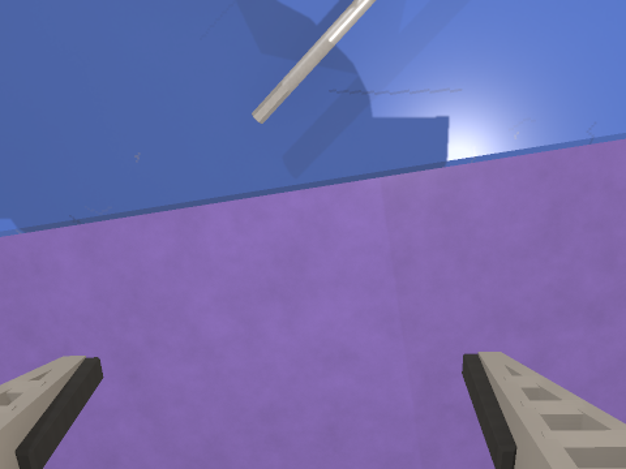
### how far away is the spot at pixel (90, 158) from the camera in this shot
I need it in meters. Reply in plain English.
I'd say 0.142 m.

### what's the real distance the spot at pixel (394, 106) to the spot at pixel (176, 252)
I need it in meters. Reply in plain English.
Approximately 0.755 m.

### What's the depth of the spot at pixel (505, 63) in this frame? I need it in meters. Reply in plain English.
Roughly 0.128 m from the viewpoint.

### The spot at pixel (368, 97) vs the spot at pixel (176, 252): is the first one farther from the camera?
No.

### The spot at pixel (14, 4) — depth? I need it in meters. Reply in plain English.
Roughly 0.132 m.

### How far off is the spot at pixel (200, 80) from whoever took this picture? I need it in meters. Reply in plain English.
Looks like 0.134 m.

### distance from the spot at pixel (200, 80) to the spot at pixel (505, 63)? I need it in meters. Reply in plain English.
0.072 m or so.

